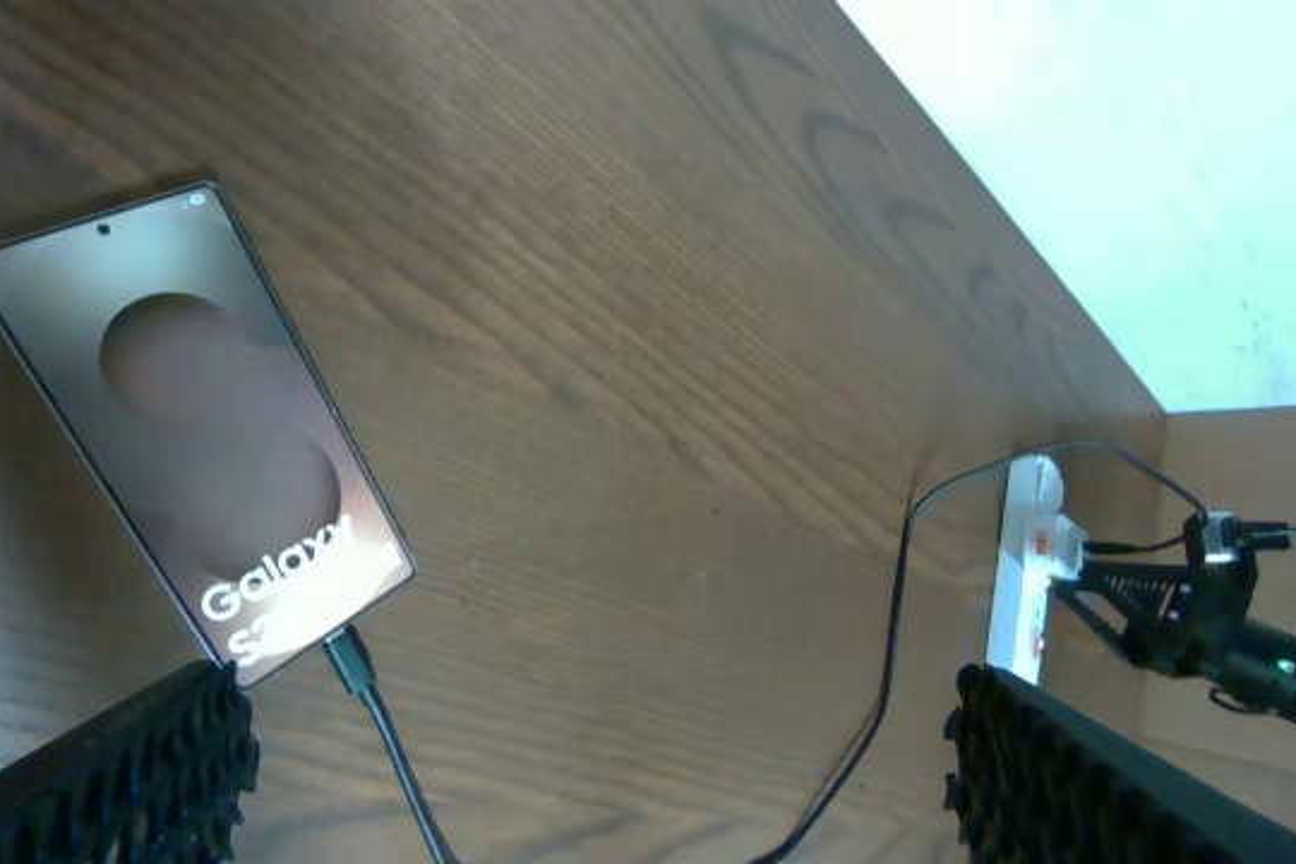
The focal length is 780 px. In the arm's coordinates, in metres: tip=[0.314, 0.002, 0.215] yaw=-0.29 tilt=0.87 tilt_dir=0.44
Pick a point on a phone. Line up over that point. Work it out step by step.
Phone: pixel (133, 303)
Where the gripper would land: (181, 570)
Gap right in the picture ≈ -0.018 m
Gap up in the picture ≈ 0.085 m
Picture right, in the arm's axes = (cos(yaw), sin(yaw)) = (cos(-0.29), sin(-0.29)) = (0.958, -0.286)
Picture up, in the arm's axes = (-sin(yaw), cos(yaw)) = (0.286, 0.958)
Move = gap right × picture right + gap up × picture up = -0.018 × (0.958, -0.286) + 0.085 × (0.286, 0.958) = (0.007, 0.087) m
New position = tip + move = (0.314, 0.002) + (0.007, 0.087) = (0.321, 0.089) m
Distance to move = √(0.007² + 0.087²) = 0.087 m
Lined up to begin with (within 0.02 m)? 0.087 ≥ 0.02, so no
